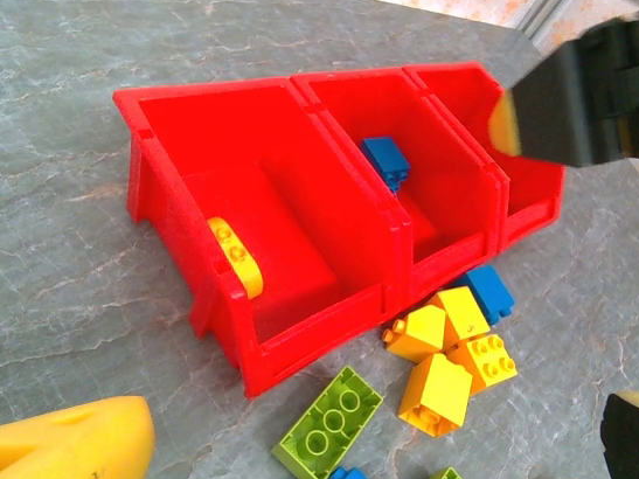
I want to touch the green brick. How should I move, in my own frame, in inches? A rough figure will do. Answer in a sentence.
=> Relative to the gripper's fingertips, the green brick is positioned 1 in to the left, 5 in down and 5 in forward.
